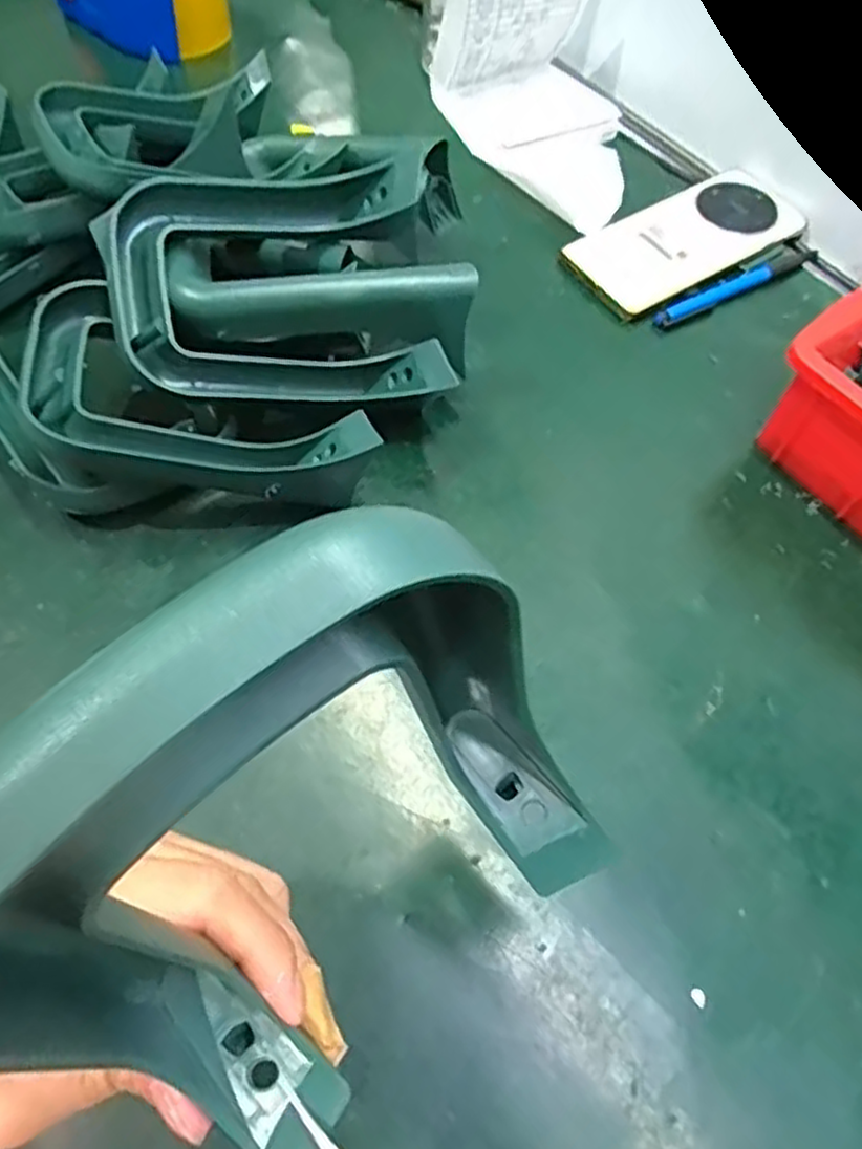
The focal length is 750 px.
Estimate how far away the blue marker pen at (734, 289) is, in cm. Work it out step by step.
Edge pixels: (654, 326), (814, 251)
True size across the line of sight ≈ 11.7 cm
Size in the image = √((814 − 654)² + (326 − 251)²) = 177 px
Distance = focal length × true size ÷ size in the image = 750 × 11.7 ÷ 177 = 49.6 cm
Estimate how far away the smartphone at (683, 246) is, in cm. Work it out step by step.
Edge pixels: (590, 287), (778, 195)
True size across the line of sight ≈ 14.1 cm
Size in the image = √((778 − 590)² + (287 − 195)²) = 209 px
Distance = focal length × true size ÷ size in the image = 750 × 14.1 ÷ 209 = 50.6 cm
